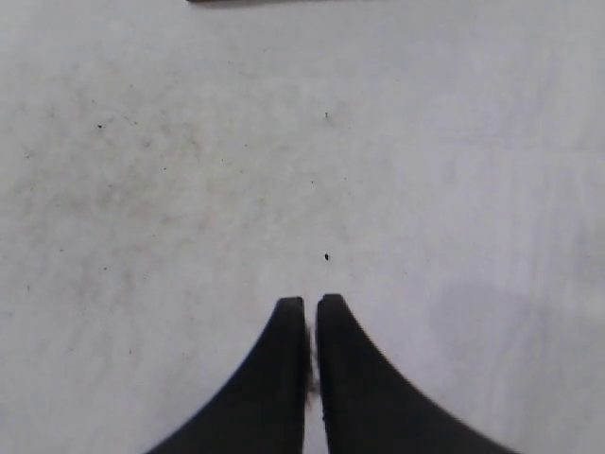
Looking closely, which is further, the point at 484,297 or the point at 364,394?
the point at 484,297

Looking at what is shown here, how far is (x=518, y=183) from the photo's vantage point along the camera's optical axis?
8.23 inches

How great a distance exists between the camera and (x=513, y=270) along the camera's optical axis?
7.59 inches

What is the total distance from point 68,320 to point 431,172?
0.194m

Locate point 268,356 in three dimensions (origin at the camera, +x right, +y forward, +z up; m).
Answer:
(-0.008, 0.095, -0.030)

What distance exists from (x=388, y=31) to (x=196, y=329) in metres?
0.191

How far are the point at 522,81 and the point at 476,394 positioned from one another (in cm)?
14.7

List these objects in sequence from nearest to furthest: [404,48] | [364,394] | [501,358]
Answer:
1. [364,394]
2. [501,358]
3. [404,48]

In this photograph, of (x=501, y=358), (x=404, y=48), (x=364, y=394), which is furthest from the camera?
(x=404, y=48)

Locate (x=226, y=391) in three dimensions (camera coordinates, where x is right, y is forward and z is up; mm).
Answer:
(-14, 84, -33)

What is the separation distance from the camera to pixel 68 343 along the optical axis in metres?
0.231

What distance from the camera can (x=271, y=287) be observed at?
21.6 cm

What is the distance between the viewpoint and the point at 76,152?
289 millimetres

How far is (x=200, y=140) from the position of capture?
267mm

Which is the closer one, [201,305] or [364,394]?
[364,394]

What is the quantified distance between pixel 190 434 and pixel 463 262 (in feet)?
0.504

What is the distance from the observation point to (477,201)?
209mm

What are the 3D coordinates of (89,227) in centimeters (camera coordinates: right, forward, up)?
(-12.0, 26.0, -1.1)

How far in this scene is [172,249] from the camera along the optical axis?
0.786 feet

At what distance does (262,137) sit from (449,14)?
124mm

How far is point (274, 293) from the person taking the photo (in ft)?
0.705

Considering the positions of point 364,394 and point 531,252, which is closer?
point 364,394

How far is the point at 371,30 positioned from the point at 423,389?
0.634 ft
